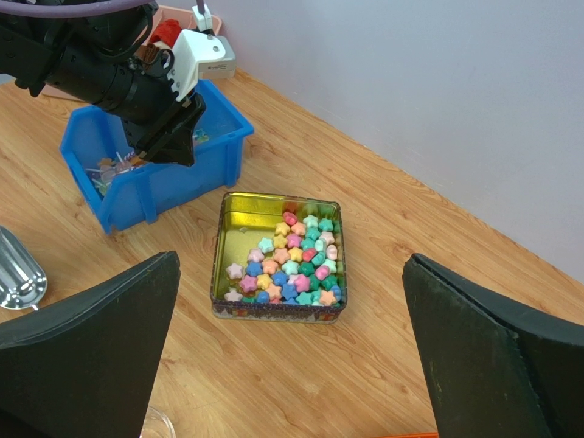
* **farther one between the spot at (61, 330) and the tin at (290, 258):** The tin at (290, 258).
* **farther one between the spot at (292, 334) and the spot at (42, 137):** The spot at (42, 137).
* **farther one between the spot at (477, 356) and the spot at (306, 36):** The spot at (306, 36).
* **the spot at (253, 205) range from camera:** 58.9 centimetres.
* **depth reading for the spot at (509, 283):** 60.5 centimetres.
